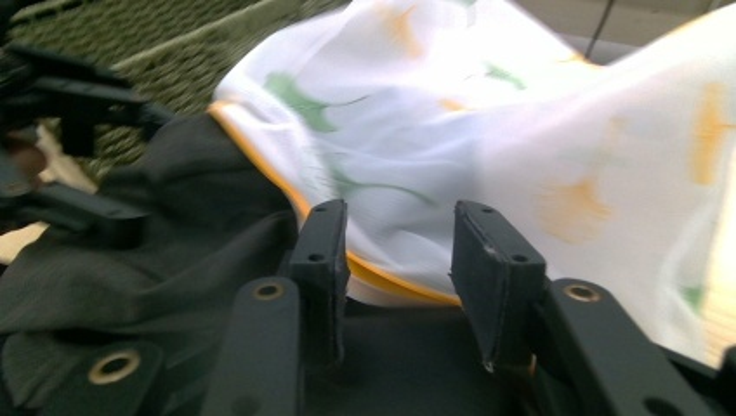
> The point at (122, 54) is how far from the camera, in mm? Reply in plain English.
The camera is separated from the point at (122, 54) by 479 millimetres.
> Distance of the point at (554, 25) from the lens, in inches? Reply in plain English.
Measured from the camera, the point at (554, 25) is 50.5 inches away.
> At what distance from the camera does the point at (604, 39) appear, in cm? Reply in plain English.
The z-distance from the camera to the point at (604, 39) is 121.7 centimetres.
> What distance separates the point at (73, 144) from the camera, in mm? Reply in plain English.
The point at (73, 144) lies at roughly 209 millimetres from the camera.
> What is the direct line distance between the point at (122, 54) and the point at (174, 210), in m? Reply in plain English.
Taking depth into account, the point at (122, 54) and the point at (174, 210) are 0.415 metres apart.
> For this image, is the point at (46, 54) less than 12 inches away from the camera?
yep
